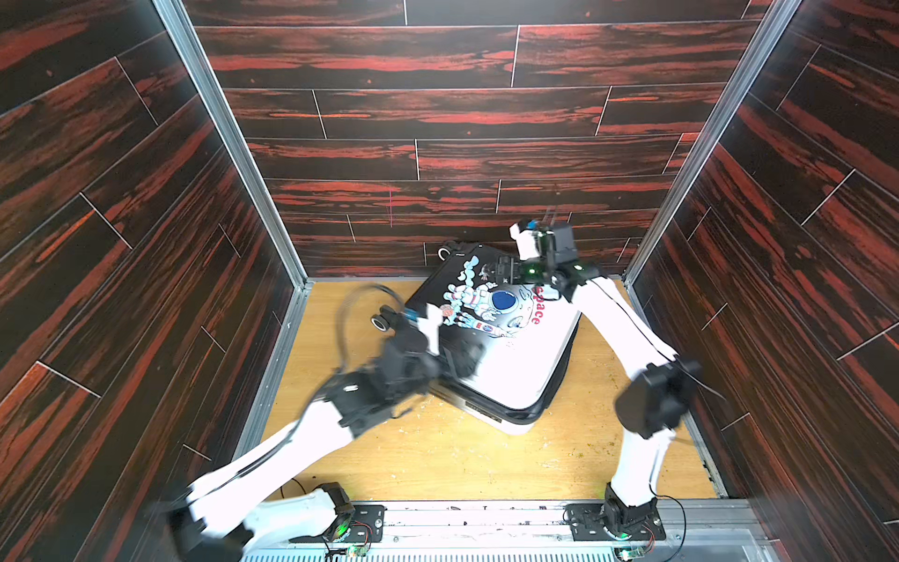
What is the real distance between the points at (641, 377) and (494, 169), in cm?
66.4
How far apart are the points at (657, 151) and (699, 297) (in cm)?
40.0
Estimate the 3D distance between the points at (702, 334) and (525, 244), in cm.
56.3
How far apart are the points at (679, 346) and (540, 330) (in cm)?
49.0
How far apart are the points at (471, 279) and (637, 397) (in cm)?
50.9
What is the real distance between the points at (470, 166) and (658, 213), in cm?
60.3
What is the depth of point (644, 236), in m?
1.123
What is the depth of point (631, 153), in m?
0.909
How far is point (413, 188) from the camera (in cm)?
97.0
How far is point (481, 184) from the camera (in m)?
0.955
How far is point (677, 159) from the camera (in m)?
0.924
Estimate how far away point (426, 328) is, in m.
0.610
